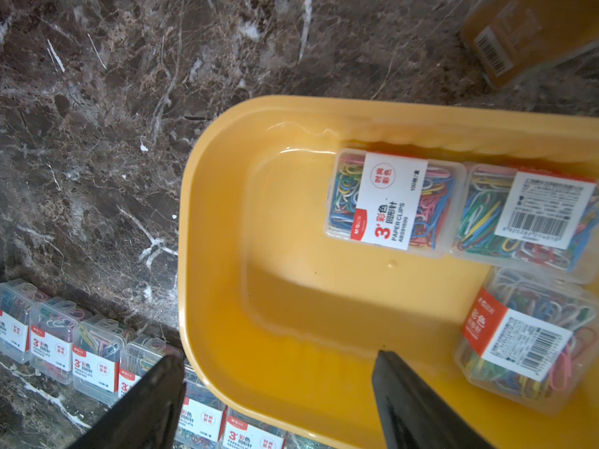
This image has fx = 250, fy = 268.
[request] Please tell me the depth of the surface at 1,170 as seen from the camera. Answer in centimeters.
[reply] 22cm
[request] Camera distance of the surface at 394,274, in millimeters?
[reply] 180mm
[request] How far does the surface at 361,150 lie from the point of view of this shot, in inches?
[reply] 6in
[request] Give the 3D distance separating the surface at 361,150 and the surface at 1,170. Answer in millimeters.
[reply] 338mm
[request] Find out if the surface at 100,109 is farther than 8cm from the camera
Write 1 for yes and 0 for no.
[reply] 1
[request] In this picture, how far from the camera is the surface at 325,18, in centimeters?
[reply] 16cm
